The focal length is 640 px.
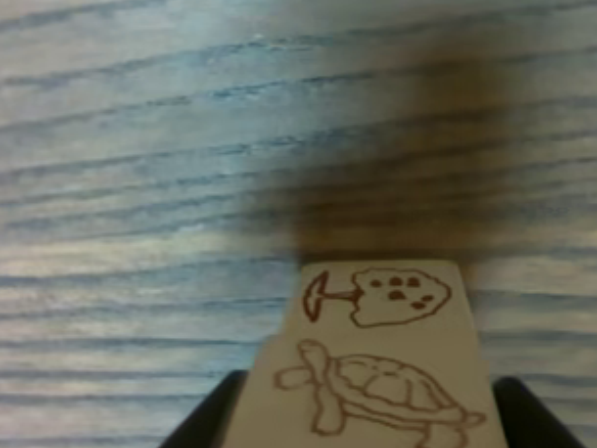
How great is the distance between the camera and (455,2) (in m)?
0.10

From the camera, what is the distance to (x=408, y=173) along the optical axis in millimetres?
114

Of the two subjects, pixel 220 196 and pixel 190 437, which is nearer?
pixel 190 437

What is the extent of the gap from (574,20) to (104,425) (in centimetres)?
12.0

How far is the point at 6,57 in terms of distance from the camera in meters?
0.12

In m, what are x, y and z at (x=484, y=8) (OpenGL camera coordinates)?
(0.032, 0.037, -0.103)

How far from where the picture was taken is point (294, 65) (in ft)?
0.36

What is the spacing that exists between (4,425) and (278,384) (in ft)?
0.28

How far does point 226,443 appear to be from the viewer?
0.07 metres

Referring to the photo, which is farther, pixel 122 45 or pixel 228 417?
pixel 122 45

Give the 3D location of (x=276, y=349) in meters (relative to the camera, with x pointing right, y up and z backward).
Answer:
(-0.003, -0.017, -0.090)

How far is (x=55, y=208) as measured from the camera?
12.5 cm

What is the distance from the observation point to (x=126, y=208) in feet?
0.40

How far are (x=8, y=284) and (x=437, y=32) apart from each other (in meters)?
0.09

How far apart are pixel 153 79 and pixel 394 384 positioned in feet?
0.23

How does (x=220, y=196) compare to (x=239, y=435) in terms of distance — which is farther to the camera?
(x=220, y=196)

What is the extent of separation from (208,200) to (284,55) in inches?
1.19

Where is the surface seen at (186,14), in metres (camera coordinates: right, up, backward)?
(-0.019, 0.036, -0.110)

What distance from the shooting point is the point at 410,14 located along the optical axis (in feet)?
0.34

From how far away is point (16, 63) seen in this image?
117mm
